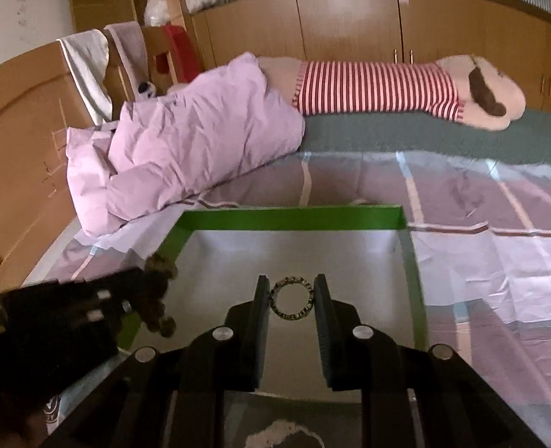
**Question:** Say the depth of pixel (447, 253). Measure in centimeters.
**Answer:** 27.9 cm

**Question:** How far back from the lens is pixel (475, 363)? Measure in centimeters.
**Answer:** 16.9 cm

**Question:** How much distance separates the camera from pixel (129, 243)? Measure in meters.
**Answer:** 0.422 m

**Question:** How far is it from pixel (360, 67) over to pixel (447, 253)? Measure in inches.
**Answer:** 27.0 in

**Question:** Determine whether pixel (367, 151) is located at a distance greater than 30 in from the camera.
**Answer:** no

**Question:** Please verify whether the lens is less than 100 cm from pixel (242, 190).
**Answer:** yes

